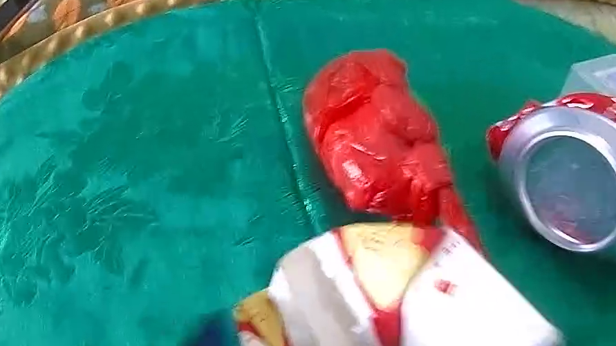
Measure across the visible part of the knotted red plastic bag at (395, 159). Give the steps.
Physical size ≈ 4.3 cm
Endpoints: (337, 189), (439, 138)
Size in the image = √((439 - 337)² + (189 - 138)²) = 114 px
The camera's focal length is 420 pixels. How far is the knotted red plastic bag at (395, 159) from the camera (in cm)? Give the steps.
Depth = focal length · physical size / size in the image = 420 · 4.3 / 114 = 15.8 cm
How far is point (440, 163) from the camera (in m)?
0.15
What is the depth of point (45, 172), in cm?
17.3
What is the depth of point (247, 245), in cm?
15.3
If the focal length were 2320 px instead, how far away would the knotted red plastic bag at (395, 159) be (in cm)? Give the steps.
Depth = focal length · physical size / size in the image = 2320 · 4.3 / 114 = 87.5 cm
